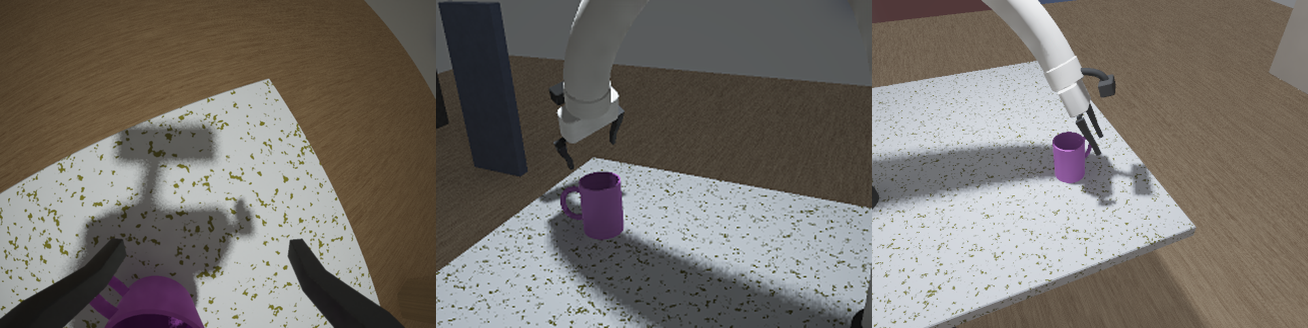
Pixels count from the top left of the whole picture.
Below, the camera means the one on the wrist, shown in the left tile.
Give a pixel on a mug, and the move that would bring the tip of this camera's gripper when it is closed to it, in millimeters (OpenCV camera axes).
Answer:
(149,301), offset (-35, 40, 11)

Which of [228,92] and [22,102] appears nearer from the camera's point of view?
[228,92]

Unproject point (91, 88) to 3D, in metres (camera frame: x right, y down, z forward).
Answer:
(-0.776, -0.462, 1.188)

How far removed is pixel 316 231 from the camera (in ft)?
0.788

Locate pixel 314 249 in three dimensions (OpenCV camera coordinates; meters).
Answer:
(0.112, 0.098, 0.233)

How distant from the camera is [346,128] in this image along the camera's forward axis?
61.89 inches

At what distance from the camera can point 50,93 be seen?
1.113 metres

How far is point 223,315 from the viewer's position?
0.629 feet

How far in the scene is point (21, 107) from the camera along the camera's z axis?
103.9 centimetres

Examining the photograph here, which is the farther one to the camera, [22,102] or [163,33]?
[163,33]

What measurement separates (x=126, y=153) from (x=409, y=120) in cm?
292.0

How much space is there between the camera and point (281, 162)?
0.830 feet

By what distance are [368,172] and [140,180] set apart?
5.978 feet

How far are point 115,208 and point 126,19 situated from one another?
1.774 m

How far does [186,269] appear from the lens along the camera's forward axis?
0.198m

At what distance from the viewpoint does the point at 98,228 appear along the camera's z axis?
0.189 metres

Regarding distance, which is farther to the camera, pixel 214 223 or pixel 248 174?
pixel 248 174

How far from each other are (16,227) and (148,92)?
1.228 metres
